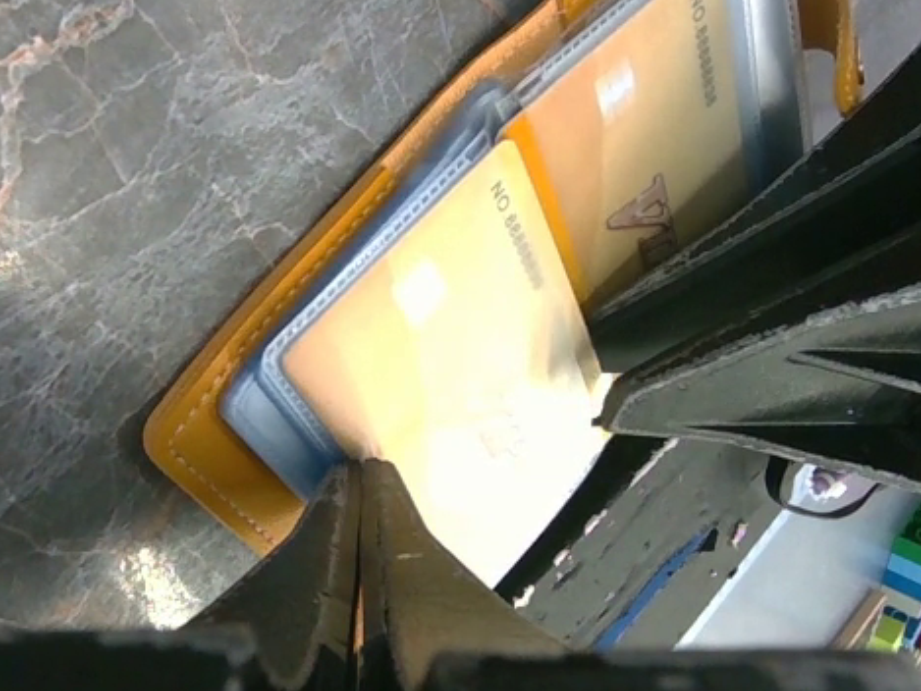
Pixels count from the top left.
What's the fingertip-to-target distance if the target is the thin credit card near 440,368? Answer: Around 1 in.
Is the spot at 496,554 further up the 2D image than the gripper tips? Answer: No.
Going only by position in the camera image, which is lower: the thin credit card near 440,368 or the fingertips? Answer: The fingertips.
